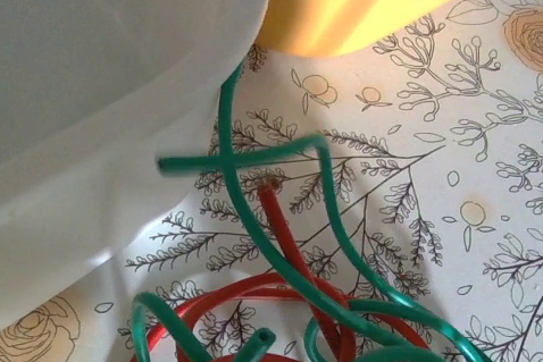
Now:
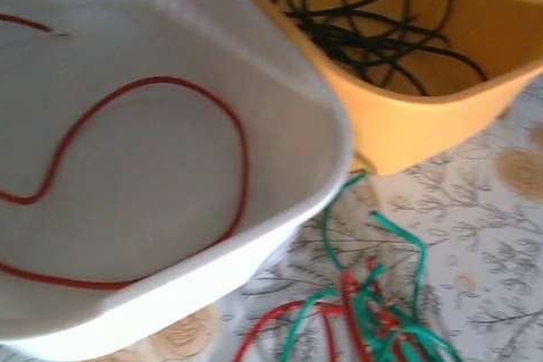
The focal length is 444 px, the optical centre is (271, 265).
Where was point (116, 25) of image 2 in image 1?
out of view
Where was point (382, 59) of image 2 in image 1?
out of view
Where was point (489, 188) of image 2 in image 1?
[497, 67]
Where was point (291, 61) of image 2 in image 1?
out of view
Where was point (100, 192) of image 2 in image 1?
out of view
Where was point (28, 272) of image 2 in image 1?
out of view
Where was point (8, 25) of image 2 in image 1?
out of view
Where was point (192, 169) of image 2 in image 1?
[33, 65]
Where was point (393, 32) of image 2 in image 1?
out of view
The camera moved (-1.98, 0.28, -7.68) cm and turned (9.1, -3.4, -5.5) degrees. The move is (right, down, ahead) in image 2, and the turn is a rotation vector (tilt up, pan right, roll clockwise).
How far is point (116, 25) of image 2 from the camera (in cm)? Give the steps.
Same point in image 1: out of view, so can't triangulate
Depth ≈ 26.7 cm
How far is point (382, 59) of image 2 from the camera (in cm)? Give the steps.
Same point in image 1: out of view, so can't triangulate
Depth ≈ 27.3 cm
